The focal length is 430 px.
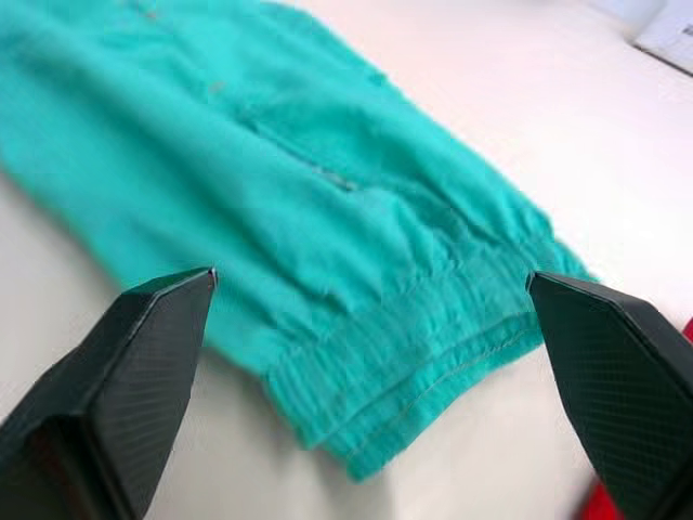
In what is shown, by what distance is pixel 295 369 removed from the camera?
0.12m

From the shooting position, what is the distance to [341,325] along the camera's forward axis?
12.7 cm

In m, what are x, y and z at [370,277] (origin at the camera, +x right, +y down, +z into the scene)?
(0.008, 0.007, 0.136)

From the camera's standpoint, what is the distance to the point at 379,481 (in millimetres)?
124

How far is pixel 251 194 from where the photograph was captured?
0.490ft

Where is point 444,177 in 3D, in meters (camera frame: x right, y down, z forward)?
(0.040, -0.032, 0.173)

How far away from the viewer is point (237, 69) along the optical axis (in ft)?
0.80

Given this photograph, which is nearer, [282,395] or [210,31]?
[282,395]

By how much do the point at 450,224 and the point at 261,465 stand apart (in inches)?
4.06

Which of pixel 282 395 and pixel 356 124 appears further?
pixel 356 124

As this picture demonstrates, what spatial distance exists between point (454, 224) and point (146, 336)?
0.12 m

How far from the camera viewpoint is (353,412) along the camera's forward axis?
12.0 centimetres

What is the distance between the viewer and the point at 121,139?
17.8cm

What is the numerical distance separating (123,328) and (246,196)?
90 mm

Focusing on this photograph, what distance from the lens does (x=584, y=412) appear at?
0.255 feet

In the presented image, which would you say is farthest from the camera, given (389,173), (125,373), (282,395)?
(389,173)

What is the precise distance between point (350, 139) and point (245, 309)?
0.10m

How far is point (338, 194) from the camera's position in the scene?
0.509 ft

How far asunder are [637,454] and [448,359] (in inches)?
2.68

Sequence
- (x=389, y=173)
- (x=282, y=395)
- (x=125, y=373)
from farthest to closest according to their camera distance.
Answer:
(x=389, y=173), (x=282, y=395), (x=125, y=373)

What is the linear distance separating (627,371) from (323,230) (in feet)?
0.32

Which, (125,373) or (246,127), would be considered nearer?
(125,373)

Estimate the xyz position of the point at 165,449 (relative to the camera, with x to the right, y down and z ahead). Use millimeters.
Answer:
(-31, 33, 73)
